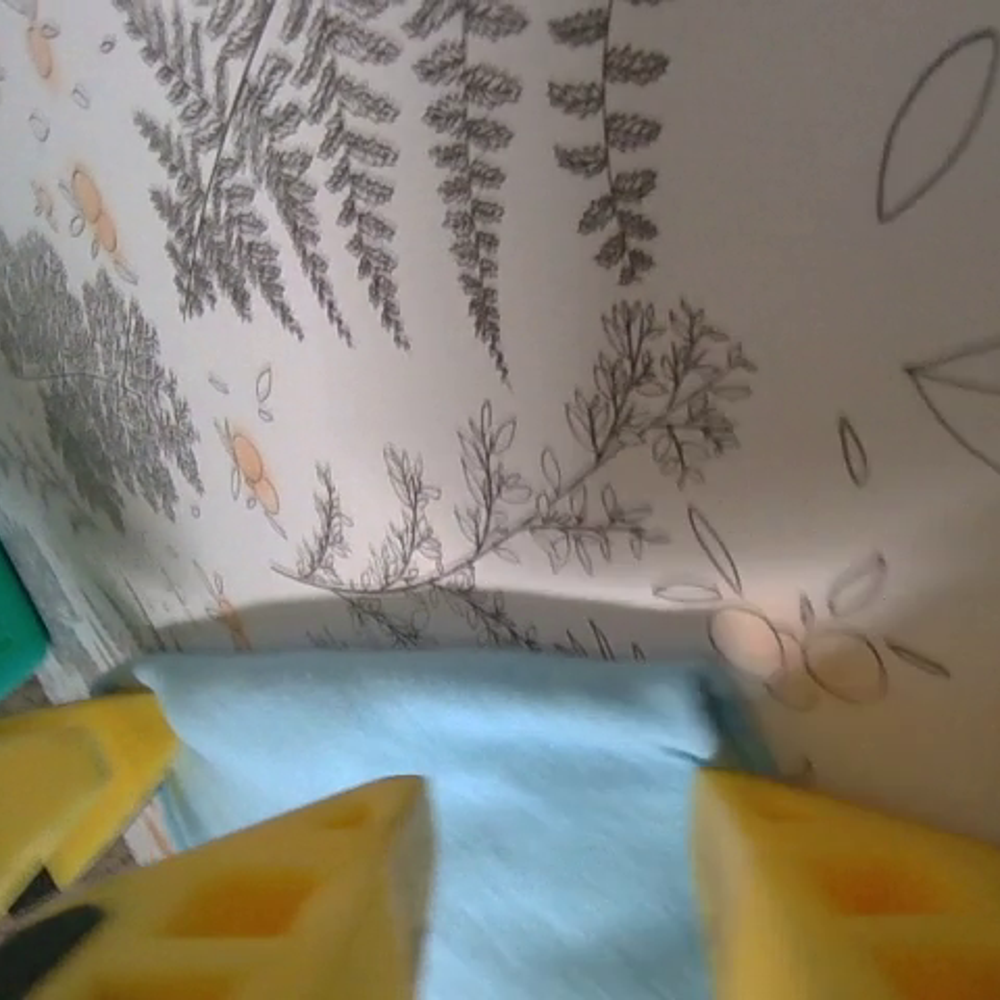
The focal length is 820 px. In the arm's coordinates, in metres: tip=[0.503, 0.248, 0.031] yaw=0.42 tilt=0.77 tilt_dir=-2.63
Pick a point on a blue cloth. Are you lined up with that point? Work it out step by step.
Blue cloth: pixel (561, 761)
Going straight down, the gripper lands at: (629, 755)
Error right in the picture ≈ -0.012 m
Error up in the picture ≈ -0.009 m
Picture right, in the arm's axes = (cos(yaw), sin(yaw)) = (cos(0.42), sin(0.42)) = (0.913, 0.408)
Picture up, in the arm's axes = (-sin(yaw), cos(yaw)) = (-0.408, 0.913)
Move = error right * picture right + error up * picture up = -0.012 * (0.913, 0.408) + (-0.009) * (-0.408, 0.913) = (-0.007, -0.013) m
Goal = tip + move = (0.503, 0.248) + (-0.007, -0.013) = (0.496, 0.235) m
Distance to move = sqrt((-0.007)^2 + (-0.013)^2) = 0.015 m
Lined up (within 0.02 m)? 0.015 < 0.02, so yes
